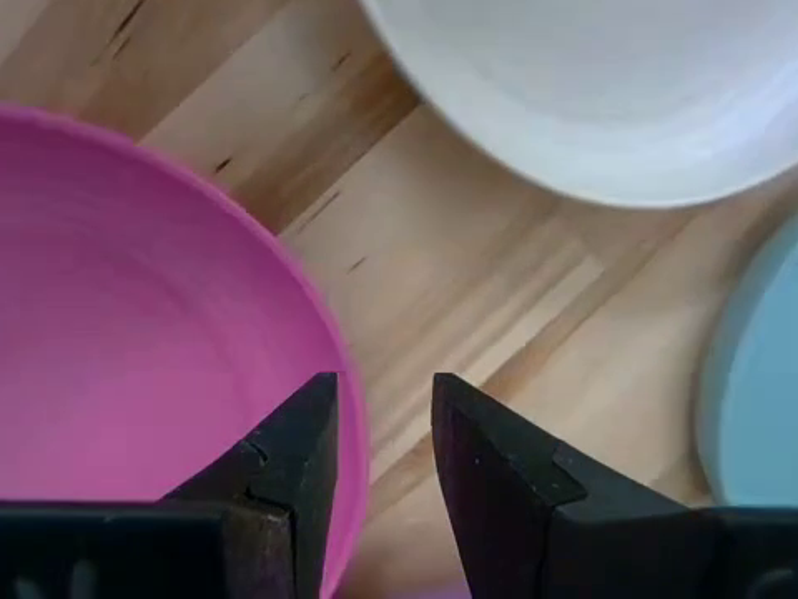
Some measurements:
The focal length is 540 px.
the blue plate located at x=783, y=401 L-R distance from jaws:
17.8 centimetres right
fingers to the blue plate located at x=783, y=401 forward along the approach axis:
10.4 centimetres
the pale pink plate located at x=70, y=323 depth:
15.4 centimetres
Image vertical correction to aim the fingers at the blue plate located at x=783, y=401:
down
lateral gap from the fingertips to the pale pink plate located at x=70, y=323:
8.8 centimetres left
